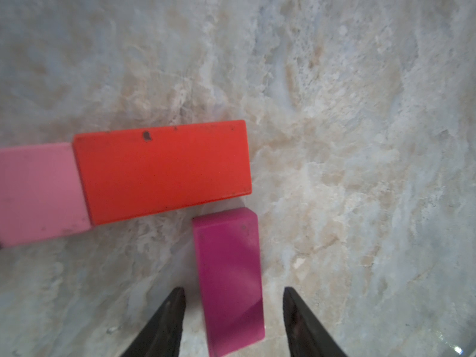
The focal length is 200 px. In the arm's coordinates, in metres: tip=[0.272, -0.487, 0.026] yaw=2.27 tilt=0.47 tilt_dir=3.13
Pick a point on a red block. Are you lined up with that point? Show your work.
Red block: at (163, 169)
Spot straight below the gripper: (234, 295)
Offset right in the image ~ -0.030 m
Offset up in the image ~ 0.056 m
Image right, in the arm's axes = (cos(yaw), sin(yaw)) = (cos(2.27), sin(2.27)) = (-0.644, 0.765)
Image up, in the arm's axes = (-sin(yaw), cos(yaw)) = (-0.765, -0.644)
Move = offset right * image right + offset up * image up = -0.030 * (-0.644, 0.765) + 0.056 * (-0.765, -0.644) = (-0.024, -0.059) m
New position = tip + move = (0.272, -0.487) + (-0.024, -0.059) = (0.248, -0.546) m
Length of the move = sqrt((-0.024)**2 + (-0.059)**2) = 0.064 m
Lined up (within 0.02 m)? 0.064 >= 0.02, so no
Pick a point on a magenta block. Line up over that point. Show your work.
Magenta block: at (226, 247)
Spot straight below the gripper: (234, 295)
Offset right in the image ~ -0.005 m
Offset up in the image ~ 0.024 m
Image right, in the arm's axes = (cos(yaw), sin(yaw)) = (cos(2.27), sin(2.27)) = (-0.644, 0.765)
Image up, in the arm's axes = (-sin(yaw), cos(yaw)) = (-0.765, -0.644)
Move = offset right * image right + offset up * image up = -0.005 * (-0.644, 0.765) + 0.024 * (-0.765, -0.644) = (-0.015, -0.019) m
New position = tip + move = (0.272, -0.487) + (-0.015, -0.019) = (0.257, -0.506) m
Length of the move = sqrt((-0.015)**2 + (-0.019)**2) = 0.024 m
Already lined up (within 0.02 m)? 0.024 >= 0.02, so no
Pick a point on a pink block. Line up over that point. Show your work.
Pink block: at (15, 198)
Spot straight below the gripper: (234, 295)
Offset right in the image ~ -0.076 m
Offset up in the image ~ 0.050 m
Image right, in the arm's axes = (cos(yaw), sin(yaw)) = (cos(2.27), sin(2.27)) = (-0.644, 0.765)
Image up, in the arm's axes = (-sin(yaw), cos(yaw)) = (-0.765, -0.644)
Move = offset right * image right + offset up * image up = -0.076 * (-0.644, 0.765) + 0.050 * (-0.765, -0.644) = (0.011, -0.090) m
New position = tip + move = (0.272, -0.487) + (0.011, -0.090) = (0.283, -0.577) m
Length of the move = sqrt(0.011**2 + (-0.090)**2) = 0.091 m
Already lined up (within 0.02 m)? 0.091 >= 0.02, so no
